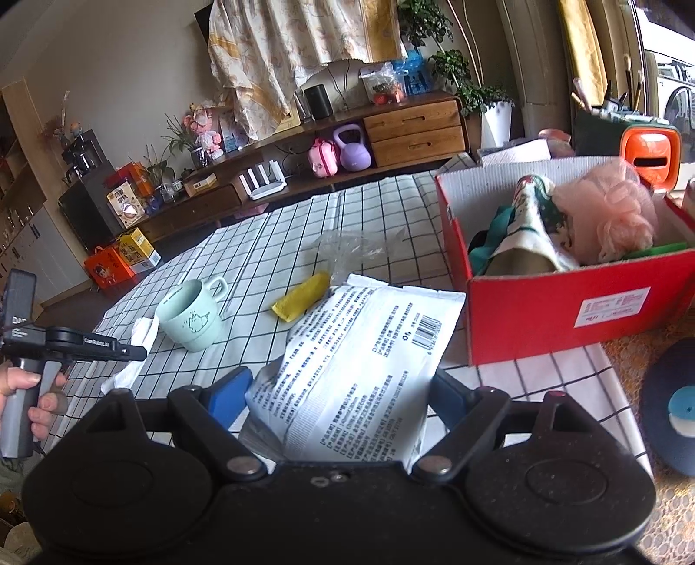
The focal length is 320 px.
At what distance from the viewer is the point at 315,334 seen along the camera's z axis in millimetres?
136

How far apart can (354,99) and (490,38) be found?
0.928 m

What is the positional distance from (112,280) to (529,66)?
3265 mm

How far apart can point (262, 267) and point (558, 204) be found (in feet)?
1.526

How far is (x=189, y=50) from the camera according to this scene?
148.8 centimetres

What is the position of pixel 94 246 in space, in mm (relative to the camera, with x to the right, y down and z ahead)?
(-2129, -427, 2180)

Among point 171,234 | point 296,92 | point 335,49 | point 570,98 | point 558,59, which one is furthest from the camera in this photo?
point 171,234

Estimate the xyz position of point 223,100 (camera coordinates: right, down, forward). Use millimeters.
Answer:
(-734, -1215, 1657)

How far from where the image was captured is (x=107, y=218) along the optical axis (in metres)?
2.017

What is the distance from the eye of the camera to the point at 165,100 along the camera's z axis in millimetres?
1726

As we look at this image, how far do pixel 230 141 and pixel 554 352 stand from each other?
2.167 meters

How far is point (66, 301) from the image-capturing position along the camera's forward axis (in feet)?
8.401

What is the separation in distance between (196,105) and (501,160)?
2.089 metres

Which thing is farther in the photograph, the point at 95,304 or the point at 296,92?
the point at 95,304

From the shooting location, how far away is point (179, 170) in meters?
2.093

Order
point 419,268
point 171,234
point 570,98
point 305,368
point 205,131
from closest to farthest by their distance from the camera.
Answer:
point 305,368 < point 419,268 < point 570,98 < point 205,131 < point 171,234

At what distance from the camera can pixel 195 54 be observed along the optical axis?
151.1 cm

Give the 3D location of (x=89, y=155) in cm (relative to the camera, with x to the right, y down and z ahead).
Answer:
(-205.5, -114.1, 185.8)

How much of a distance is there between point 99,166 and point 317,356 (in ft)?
9.345

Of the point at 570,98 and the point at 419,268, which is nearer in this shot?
the point at 419,268

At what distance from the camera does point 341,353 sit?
0.129 metres

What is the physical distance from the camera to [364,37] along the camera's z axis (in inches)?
54.28

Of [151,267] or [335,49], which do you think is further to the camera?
[151,267]
